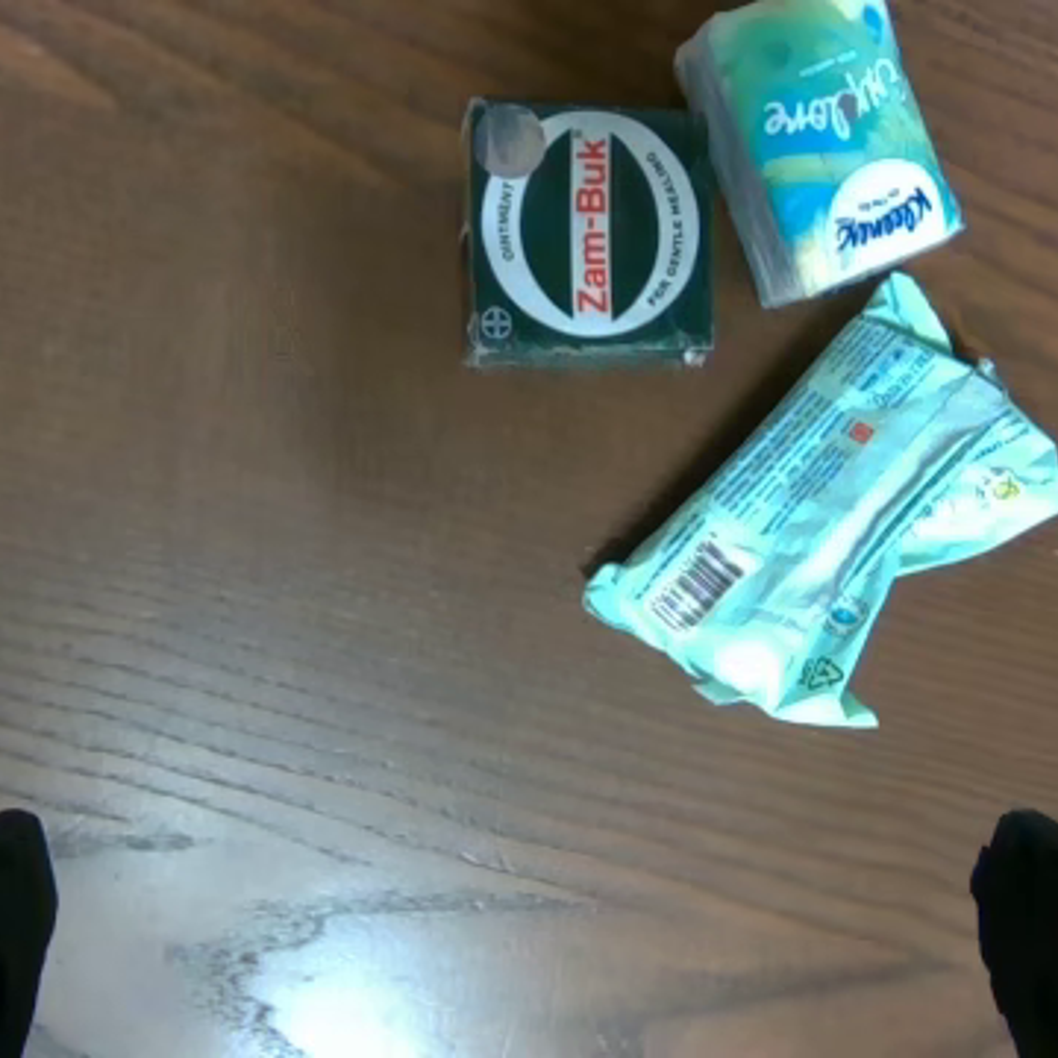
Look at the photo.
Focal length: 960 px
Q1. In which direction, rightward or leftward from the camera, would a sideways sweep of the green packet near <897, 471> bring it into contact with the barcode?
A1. leftward

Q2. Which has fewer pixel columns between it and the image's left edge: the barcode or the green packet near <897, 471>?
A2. the barcode

